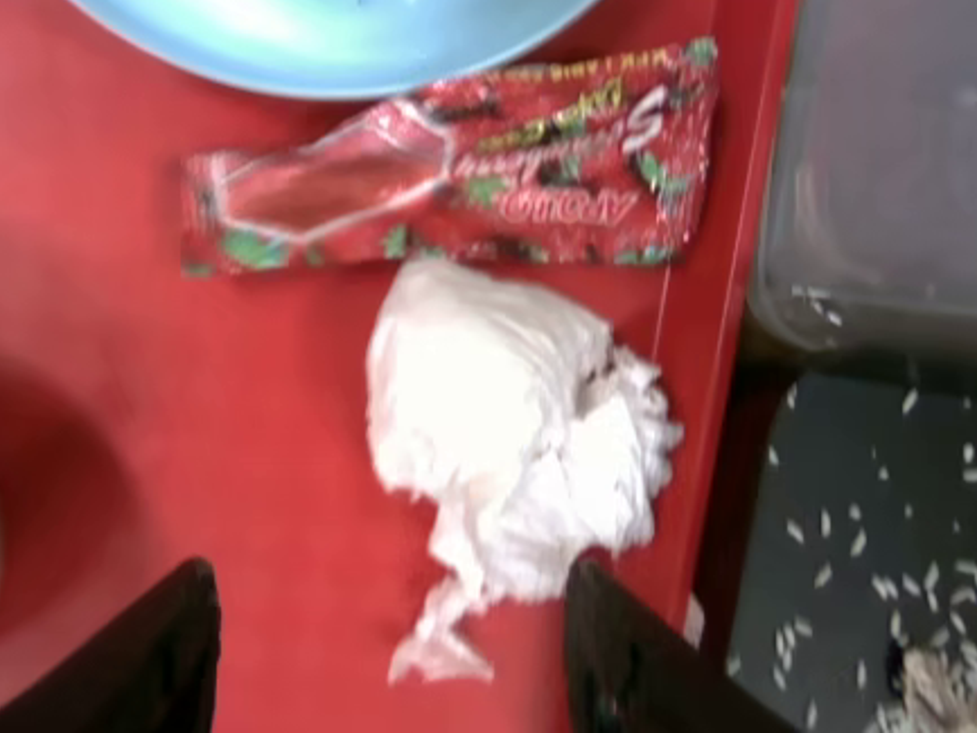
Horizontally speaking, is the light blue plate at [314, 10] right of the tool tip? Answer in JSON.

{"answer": false}

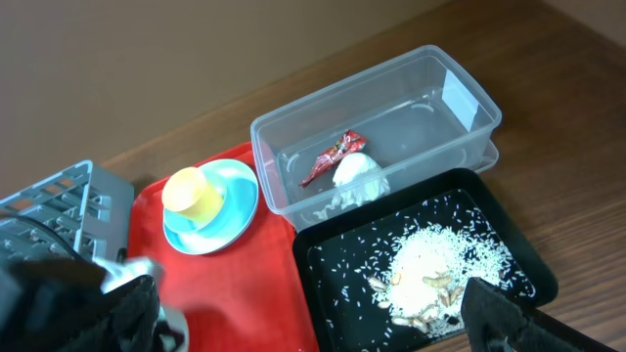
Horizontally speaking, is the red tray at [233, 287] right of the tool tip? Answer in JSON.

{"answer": false}

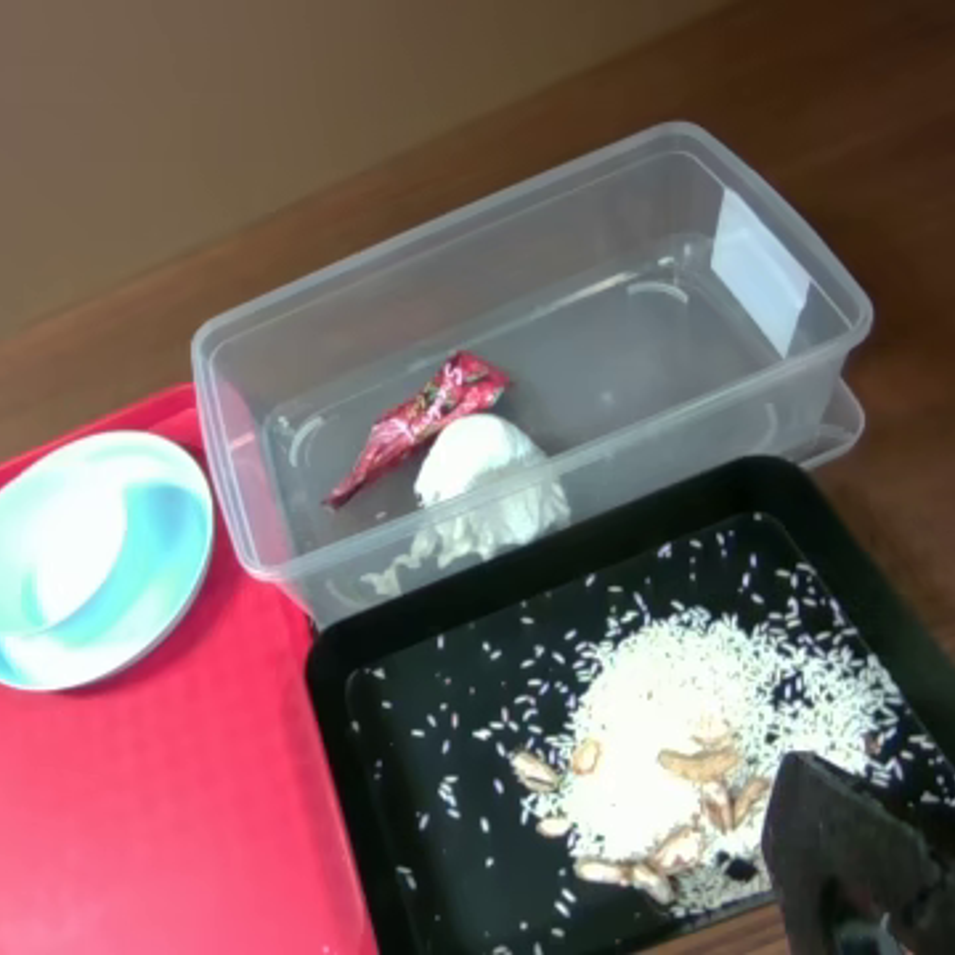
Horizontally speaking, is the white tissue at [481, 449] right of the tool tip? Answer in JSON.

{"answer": true}

